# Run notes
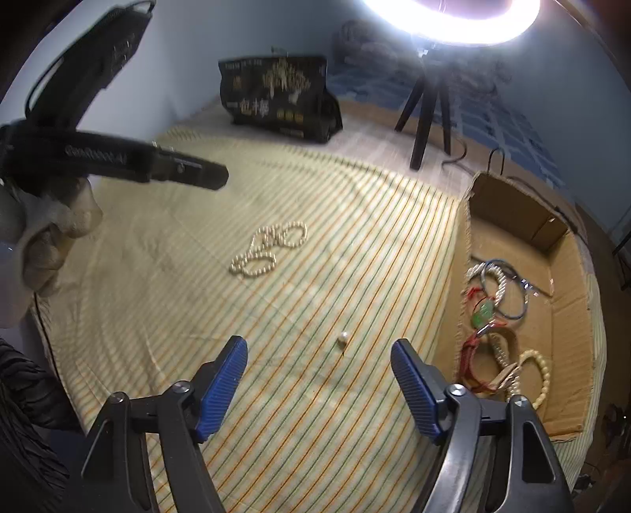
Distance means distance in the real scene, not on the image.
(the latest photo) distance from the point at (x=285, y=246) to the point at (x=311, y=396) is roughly 14.3 centimetres
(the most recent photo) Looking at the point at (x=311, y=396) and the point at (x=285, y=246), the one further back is the point at (x=285, y=246).
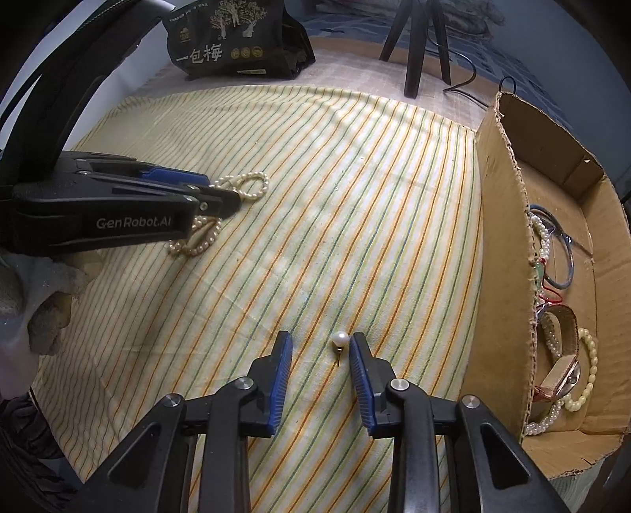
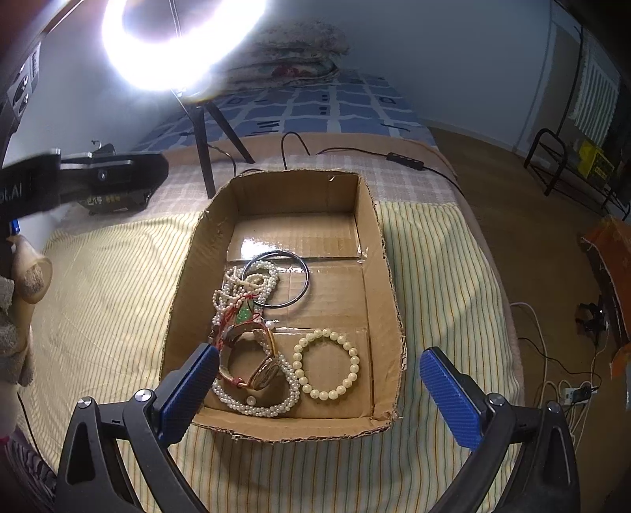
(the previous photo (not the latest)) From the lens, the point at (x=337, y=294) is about 13.0 centimetres away.
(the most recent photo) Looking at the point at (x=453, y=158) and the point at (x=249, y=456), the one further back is the point at (x=453, y=158).
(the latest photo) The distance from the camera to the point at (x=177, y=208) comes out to 34.1 centimetres.
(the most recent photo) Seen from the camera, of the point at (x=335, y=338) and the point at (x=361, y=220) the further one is the point at (x=361, y=220).
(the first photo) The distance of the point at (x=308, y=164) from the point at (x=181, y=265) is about 21.2 centimetres.
